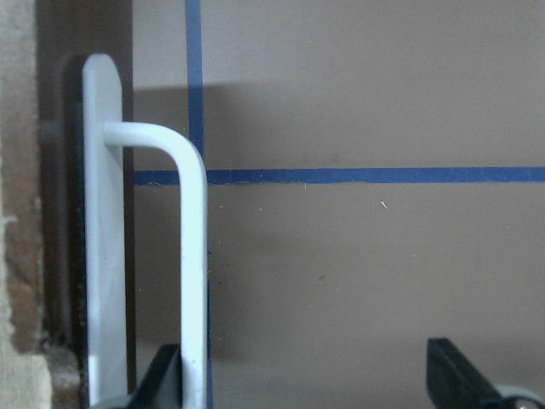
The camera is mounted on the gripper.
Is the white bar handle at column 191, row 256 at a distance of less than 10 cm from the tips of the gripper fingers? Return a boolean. true
